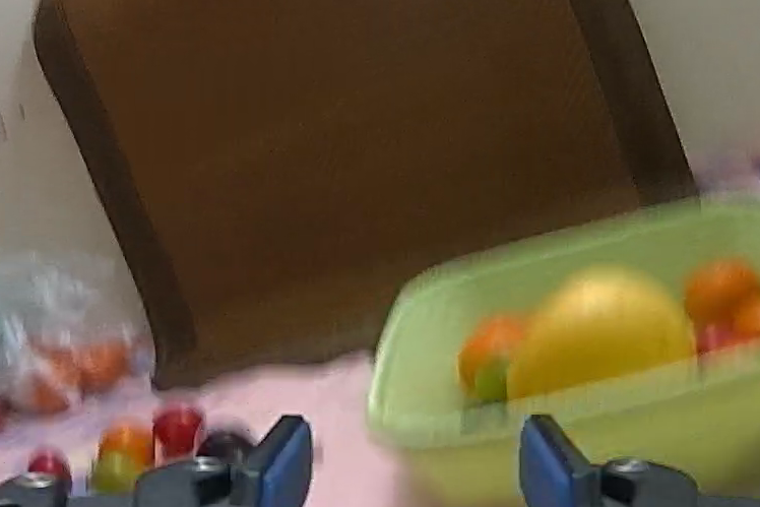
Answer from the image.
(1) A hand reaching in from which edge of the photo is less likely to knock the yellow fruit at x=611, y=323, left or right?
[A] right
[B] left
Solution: B
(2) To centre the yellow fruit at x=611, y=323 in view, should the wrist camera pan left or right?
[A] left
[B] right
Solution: B
